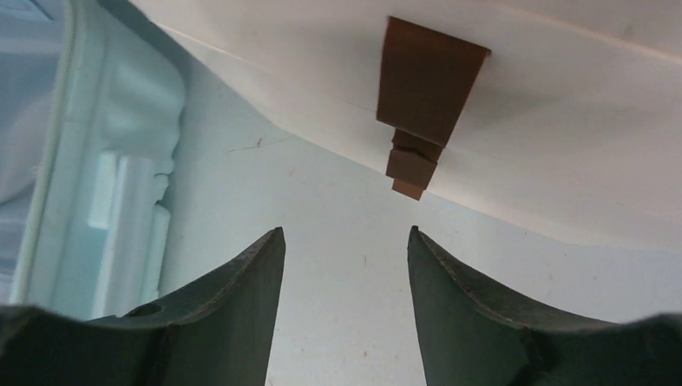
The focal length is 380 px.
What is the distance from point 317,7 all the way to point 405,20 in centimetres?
2.2

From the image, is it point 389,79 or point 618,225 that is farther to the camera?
point 618,225

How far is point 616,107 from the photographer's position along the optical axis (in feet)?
0.230

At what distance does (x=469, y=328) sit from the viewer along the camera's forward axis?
0.244 feet

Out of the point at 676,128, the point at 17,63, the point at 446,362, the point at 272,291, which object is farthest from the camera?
the point at 17,63

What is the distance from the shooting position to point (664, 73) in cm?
5.7

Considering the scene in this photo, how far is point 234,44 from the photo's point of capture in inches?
5.36

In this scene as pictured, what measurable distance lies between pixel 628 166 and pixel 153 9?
0.532 feet

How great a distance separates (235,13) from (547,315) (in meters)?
0.110

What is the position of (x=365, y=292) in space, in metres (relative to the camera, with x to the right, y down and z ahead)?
(0.018, 0.074, 0.276)

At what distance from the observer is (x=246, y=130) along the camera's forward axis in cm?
30.5

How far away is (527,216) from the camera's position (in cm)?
21.8

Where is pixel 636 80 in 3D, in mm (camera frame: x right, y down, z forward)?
(49, -19, 61)

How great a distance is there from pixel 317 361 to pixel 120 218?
0.166m

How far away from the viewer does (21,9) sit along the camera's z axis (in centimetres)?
24.9

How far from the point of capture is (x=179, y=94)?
284 millimetres

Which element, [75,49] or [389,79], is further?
[75,49]

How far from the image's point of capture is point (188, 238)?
301 millimetres

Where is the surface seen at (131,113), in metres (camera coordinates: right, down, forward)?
(-0.132, -0.050, 0.237)

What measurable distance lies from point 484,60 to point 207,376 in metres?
0.080

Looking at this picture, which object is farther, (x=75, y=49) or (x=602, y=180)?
(x=75, y=49)

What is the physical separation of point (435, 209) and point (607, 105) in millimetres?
207

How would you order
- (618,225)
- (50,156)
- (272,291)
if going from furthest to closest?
(50,156), (618,225), (272,291)
